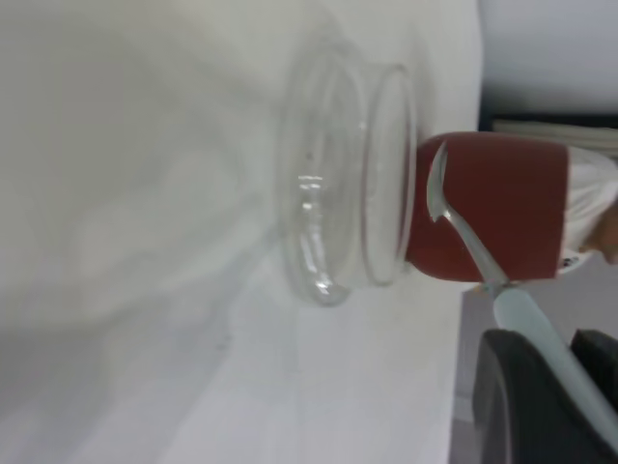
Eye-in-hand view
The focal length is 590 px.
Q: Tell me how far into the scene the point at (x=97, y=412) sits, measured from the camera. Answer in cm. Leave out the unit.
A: 10.8
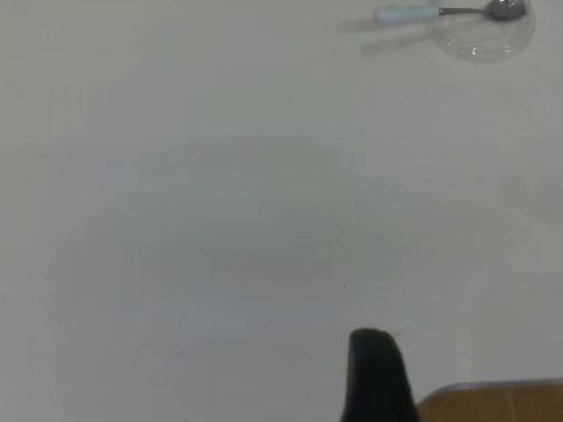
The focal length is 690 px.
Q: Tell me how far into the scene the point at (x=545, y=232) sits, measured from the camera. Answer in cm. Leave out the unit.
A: 50.8
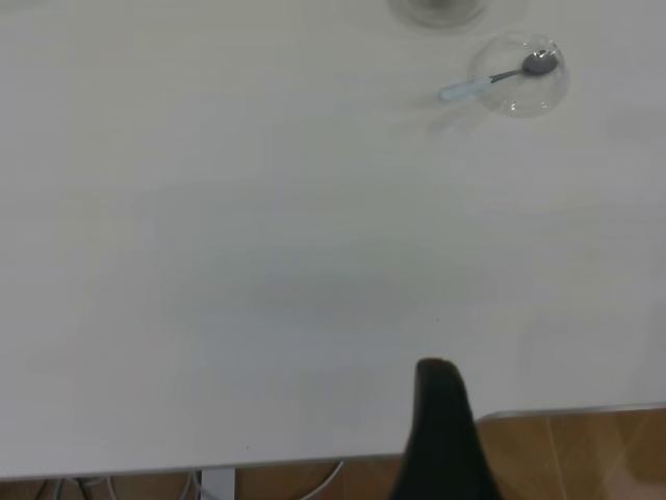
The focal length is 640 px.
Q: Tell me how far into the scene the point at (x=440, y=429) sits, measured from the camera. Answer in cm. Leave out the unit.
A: 9.7
